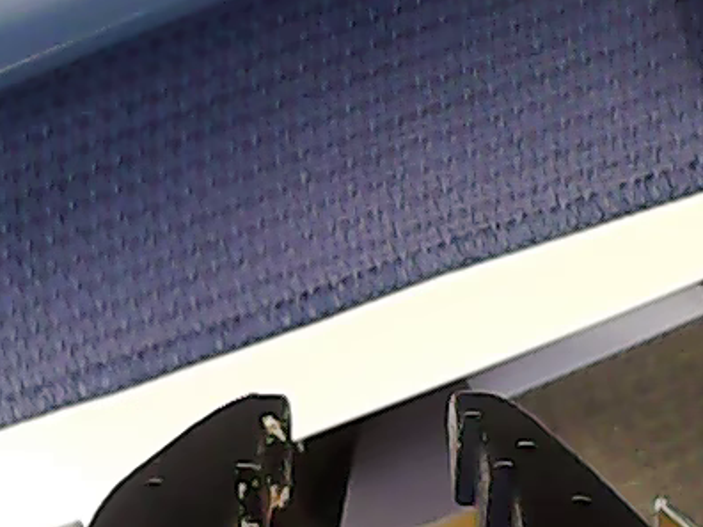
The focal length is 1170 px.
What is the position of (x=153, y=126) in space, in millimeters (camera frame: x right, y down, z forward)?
(-52, -36, 307)

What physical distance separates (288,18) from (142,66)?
0.133 feet

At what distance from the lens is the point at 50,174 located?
310mm

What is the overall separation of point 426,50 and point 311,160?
1.64 inches

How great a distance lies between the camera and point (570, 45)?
30.0cm

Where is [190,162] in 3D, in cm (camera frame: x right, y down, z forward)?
(-4.3, -2.7, 30.8)

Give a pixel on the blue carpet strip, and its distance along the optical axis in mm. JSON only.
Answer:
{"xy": [274, 178], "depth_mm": 308}

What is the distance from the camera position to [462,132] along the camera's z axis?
0.304 meters

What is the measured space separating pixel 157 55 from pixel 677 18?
137mm

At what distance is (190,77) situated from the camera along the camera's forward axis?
0.305 meters

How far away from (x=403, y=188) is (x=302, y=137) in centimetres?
3.0

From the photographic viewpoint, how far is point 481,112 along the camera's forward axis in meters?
0.303

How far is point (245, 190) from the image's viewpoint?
30.8 cm

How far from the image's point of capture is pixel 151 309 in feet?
1.030

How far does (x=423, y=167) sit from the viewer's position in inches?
12.03
